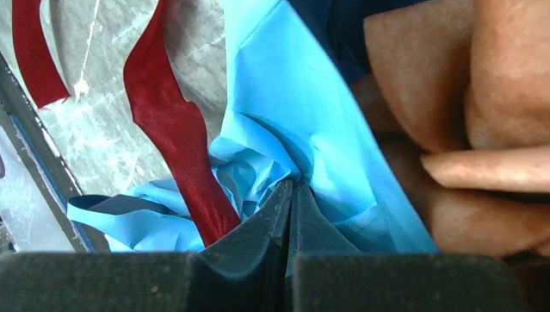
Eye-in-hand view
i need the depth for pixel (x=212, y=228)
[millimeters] about 151 mm
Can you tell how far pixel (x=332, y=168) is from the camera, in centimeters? about 12 cm
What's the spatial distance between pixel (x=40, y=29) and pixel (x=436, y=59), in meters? about 0.31 m
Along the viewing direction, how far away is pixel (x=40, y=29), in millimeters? about 290 mm
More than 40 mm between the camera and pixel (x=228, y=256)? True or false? true
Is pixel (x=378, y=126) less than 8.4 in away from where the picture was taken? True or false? true
